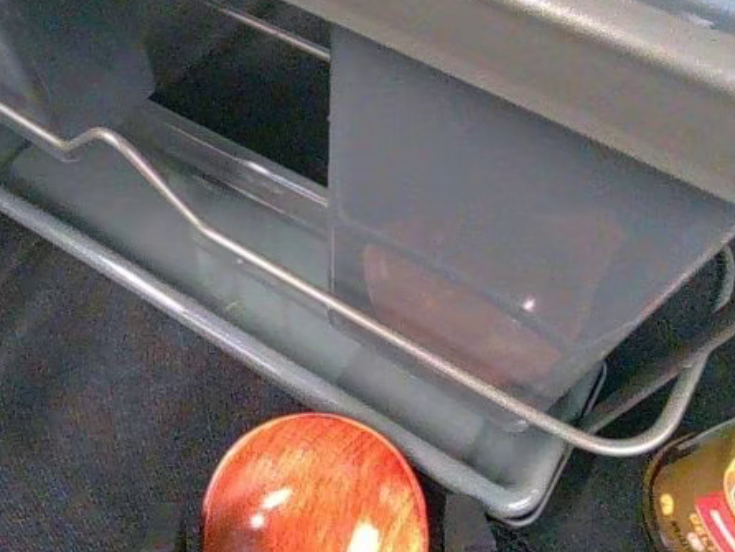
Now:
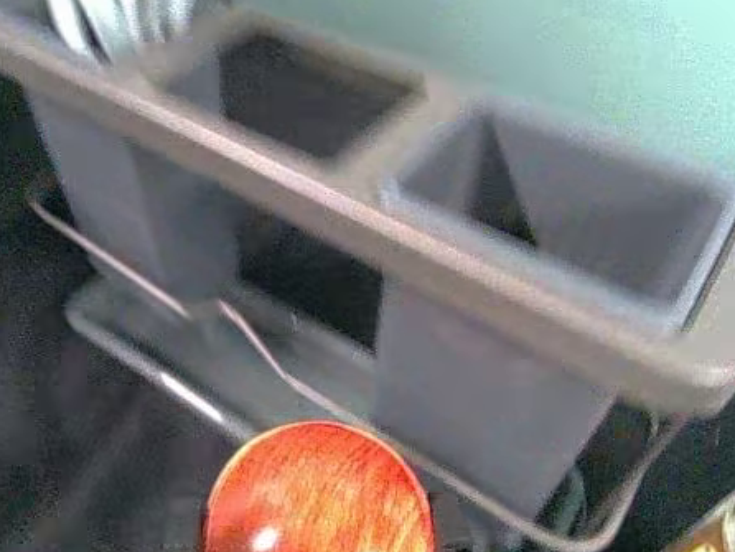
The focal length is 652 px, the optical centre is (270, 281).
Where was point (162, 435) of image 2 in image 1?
[76, 312]
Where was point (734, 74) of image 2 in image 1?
out of view
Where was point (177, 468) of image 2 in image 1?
[96, 351]
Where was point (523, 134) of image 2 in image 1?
out of view
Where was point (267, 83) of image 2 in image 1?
out of view
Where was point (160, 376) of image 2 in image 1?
[65, 238]
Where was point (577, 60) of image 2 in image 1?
out of view
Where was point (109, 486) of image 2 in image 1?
[14, 379]
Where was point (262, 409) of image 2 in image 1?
[198, 272]
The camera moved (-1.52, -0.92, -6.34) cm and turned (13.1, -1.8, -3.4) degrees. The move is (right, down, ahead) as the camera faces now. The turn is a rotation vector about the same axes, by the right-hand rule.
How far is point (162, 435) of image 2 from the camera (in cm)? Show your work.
Same point in image 1: (76, 312)
Lens distortion: small
Without the rotation = (76, 312) rotated by (-13.1, 1.8, 3.4) degrees = (86, 453)
Shift in x = 86 − 162 = -76 px
Pixels from centre = 86 − 270 = -184 px
Depth = (focal length × move right − pixels from centre × move ahead) / shift = (652 × (-1.52) − (-184) × (-6.34)) / (-76) = (-991.04 − 1166.56) / (-76) = -2157.6 / (-76) = 28.4 cm
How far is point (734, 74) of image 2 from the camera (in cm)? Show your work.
Same point in image 1: out of view, so can't triangulate
Depth by eye ≈ 59.0 cm
